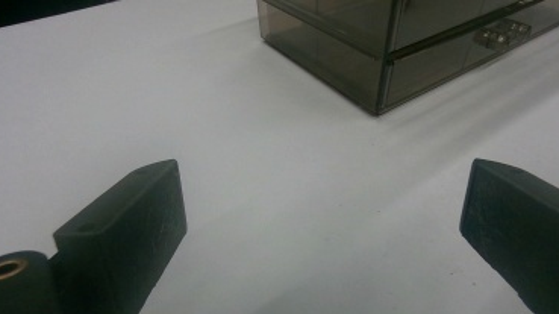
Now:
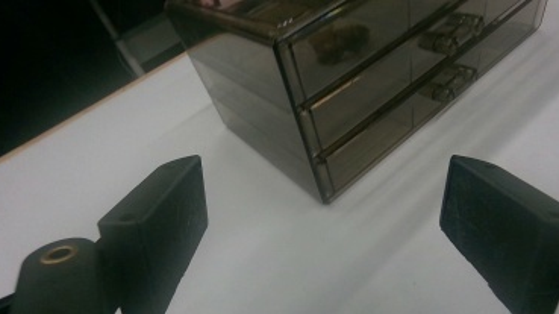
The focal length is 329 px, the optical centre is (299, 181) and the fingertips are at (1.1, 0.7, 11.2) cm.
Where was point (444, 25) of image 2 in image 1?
out of view
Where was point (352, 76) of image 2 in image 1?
out of view
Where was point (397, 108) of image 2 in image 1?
[459, 39]
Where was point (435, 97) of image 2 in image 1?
[489, 44]
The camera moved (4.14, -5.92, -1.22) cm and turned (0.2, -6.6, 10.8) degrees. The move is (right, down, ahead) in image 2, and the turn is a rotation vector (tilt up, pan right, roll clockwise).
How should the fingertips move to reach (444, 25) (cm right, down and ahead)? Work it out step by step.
Match in image 1: out of view, so can't triangulate
Depth by eye ≈ 18.7 cm
Right of the camera = (x − centre x) × depth / focal length = (444 − 299) × 18.7 / 329 = 8.2 cm
Down from the camera = (y − centre y) × depth / focal length = (25 − 181) × 18.7 / 329 = -8.9 cm
From the fingertips = (right, down, depth) − fingertips = (8.2, -8.9, 18.7) − (1.1, 0.7, 11.2) = (7.1, -9.6, 7.5) cm
If I closed now, would that point be between the fingertips? no
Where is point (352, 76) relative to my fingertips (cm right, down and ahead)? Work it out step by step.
Match in image 1: out of view, so can't triangulate
Depth by eye ≈ 16.1 cm
Right of the camera = (x − centre x) × depth / focal length = (352 − 299) × 16.1 / 329 = 2.6 cm
Down from the camera = (y − centre y) × depth / focal length = (76 − 181) × 16.1 / 329 = -5.1 cm
From the fingertips = (right, down, depth) − fingertips = (2.6, -5.1, 16.1) − (1.1, 0.7, 11.2) = (1.5, -5.8, 4.9) cm
If I closed now, would that point be between the fingertips? no
